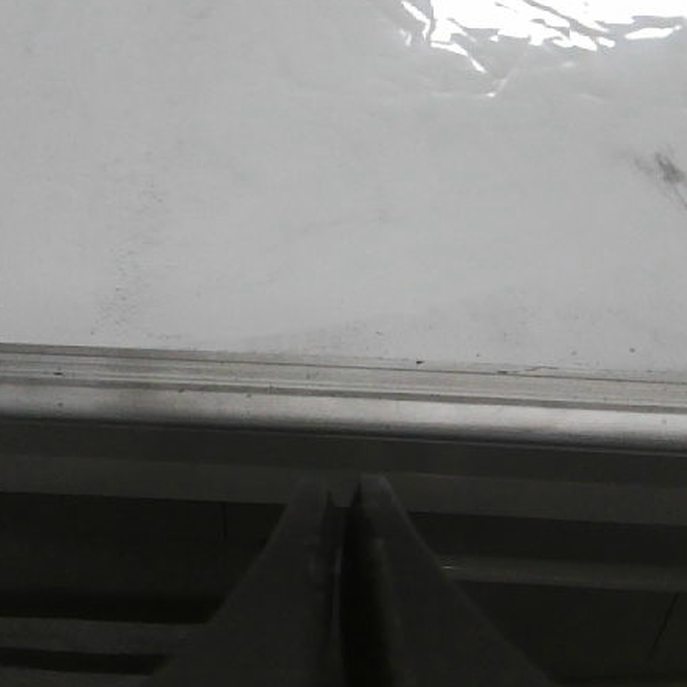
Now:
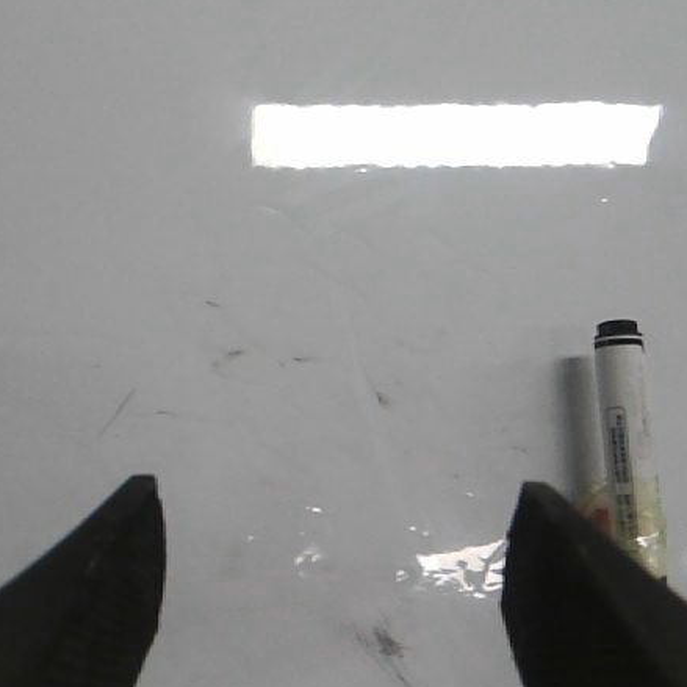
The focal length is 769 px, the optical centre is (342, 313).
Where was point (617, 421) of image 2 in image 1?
out of view
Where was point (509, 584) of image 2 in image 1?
on the gripper
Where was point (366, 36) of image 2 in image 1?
out of view
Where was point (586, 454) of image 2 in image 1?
out of view
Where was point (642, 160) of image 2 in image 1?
out of view
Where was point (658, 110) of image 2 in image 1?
out of view
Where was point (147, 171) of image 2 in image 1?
out of view
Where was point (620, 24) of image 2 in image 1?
out of view
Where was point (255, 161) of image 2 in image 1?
out of view
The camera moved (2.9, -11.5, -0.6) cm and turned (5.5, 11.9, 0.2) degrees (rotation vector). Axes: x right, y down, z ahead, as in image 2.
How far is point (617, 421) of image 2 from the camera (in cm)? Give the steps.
Same point in image 1: out of view, so can't triangulate
Depth by eye: about 24.8 cm
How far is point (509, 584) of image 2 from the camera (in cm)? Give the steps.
Same point in image 1: it moves with the camera, so can't triangulate
Depth by eye: about 11.4 cm
